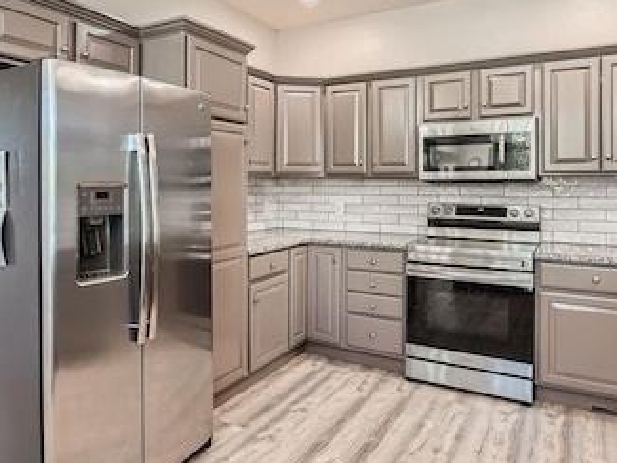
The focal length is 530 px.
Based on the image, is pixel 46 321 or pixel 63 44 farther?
pixel 63 44

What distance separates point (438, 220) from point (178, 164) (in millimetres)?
2388

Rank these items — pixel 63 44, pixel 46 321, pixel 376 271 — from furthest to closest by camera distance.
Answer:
pixel 376 271
pixel 63 44
pixel 46 321

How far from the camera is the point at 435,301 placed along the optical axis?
12.2 feet

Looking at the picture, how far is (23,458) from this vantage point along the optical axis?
2.01 m

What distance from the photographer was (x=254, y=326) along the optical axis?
11.7 feet

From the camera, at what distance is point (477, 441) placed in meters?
3.05

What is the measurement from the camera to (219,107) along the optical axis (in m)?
3.05

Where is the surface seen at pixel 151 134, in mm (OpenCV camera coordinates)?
(-700, -433, 2245)

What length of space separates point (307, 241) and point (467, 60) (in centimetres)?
183

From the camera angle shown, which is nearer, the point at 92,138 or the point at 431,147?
the point at 92,138

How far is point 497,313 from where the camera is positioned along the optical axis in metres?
3.56

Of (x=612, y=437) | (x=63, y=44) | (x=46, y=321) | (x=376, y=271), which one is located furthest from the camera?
(x=376, y=271)

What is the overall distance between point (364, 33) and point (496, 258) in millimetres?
2217

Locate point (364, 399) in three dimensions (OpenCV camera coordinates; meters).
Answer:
(0.33, 1.04, 3.53)

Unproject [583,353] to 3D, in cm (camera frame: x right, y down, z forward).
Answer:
(159, 69, 338)

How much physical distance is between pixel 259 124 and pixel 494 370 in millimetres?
2369

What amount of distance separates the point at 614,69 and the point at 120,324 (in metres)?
3.30

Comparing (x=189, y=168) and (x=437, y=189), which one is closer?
(x=189, y=168)

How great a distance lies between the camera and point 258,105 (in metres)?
4.07

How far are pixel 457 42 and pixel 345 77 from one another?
90 cm

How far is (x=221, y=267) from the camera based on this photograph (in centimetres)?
311

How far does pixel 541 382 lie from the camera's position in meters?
3.51
